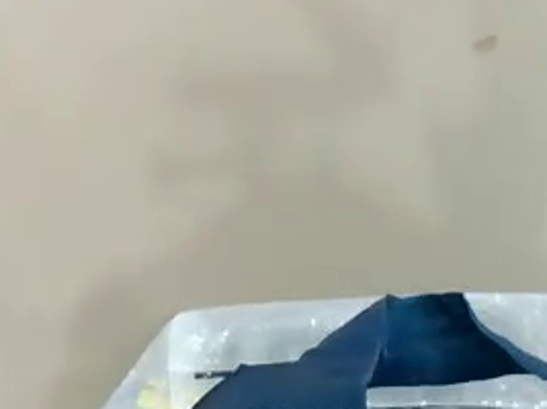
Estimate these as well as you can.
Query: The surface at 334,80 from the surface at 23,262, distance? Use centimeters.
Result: About 17.2 centimeters, straight-line.
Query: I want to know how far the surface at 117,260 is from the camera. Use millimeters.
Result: Roughly 346 millimeters.
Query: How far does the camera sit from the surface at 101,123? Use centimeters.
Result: Looks like 35.0 centimeters.
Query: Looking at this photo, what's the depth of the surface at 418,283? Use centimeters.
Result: The camera is 34.9 centimeters from the surface at 418,283.
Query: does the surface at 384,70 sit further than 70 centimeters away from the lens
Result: no
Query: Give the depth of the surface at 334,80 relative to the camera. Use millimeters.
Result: It's roughly 355 millimeters from the lens.
